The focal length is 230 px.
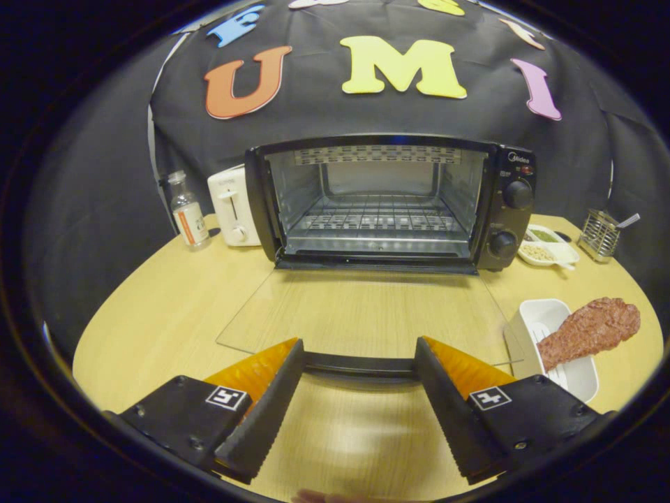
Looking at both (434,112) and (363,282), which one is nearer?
(363,282)

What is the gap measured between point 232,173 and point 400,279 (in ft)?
1.062

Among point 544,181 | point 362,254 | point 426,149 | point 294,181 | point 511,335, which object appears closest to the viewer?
point 511,335

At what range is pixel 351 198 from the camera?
43.0cm

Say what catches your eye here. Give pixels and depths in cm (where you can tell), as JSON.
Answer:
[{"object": "small clear bottle", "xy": [188, 212]}, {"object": "white toaster", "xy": [232, 206], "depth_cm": 34.8}, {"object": "black toaster oven", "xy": [391, 202], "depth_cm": 39.1}, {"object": "metal mesh holder", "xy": [599, 234]}, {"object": "white rectangular dish", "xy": [577, 376]}, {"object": "brown drumstick", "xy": [591, 330]}]

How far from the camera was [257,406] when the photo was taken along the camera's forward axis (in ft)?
0.223

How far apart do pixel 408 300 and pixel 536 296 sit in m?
0.184

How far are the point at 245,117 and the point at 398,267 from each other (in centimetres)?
64.2

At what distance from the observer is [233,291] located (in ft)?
0.961

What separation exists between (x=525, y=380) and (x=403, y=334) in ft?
0.500

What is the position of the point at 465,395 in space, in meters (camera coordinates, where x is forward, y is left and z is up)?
(0.064, -0.054, -0.073)

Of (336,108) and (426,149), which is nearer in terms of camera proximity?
(426,149)

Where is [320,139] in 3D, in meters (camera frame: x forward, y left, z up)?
(0.213, 0.019, 0.138)

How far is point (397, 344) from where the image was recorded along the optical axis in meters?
0.192

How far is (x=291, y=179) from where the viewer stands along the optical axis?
11.74 inches

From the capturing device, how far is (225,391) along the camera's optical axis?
6.8 centimetres

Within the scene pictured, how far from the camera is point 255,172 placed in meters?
0.239

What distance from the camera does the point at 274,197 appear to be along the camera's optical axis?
264mm
